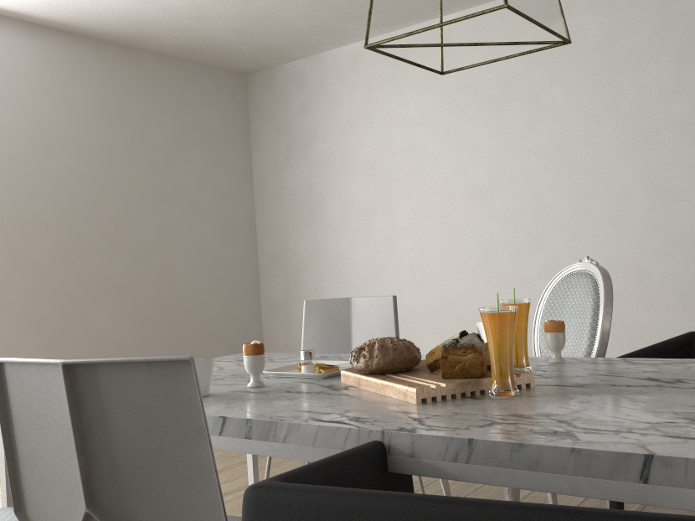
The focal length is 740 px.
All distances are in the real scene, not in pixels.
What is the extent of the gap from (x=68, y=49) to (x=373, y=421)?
12.8 feet

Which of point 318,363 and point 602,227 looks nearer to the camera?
point 318,363

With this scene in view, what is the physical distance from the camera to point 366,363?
1545mm

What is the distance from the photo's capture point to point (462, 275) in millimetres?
4531

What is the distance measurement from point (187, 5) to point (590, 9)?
2211 millimetres

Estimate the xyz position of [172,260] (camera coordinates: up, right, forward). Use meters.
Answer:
(0.00, -1.16, 4.92)

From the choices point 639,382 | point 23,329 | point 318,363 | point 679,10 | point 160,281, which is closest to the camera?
point 639,382

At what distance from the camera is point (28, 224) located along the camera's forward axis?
13.6 ft

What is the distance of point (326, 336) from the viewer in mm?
2735

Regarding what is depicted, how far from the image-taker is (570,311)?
7.29 feet

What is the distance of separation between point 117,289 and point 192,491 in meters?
3.83

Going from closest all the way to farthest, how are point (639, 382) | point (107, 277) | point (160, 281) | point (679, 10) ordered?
point (639, 382) → point (679, 10) → point (107, 277) → point (160, 281)

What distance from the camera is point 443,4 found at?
14.3 ft

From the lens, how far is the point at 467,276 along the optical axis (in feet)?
14.8

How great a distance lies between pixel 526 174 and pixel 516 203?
173 mm

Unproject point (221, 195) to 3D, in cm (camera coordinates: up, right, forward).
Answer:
(46, -90, 531)

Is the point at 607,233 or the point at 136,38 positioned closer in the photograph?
the point at 607,233

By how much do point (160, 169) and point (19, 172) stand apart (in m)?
0.98

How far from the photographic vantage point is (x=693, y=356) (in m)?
2.15

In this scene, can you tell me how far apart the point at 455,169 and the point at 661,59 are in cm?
130

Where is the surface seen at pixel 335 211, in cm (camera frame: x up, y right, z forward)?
(34, -8, 511)

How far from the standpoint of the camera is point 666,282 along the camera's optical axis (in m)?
3.82

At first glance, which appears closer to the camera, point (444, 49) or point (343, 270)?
point (444, 49)
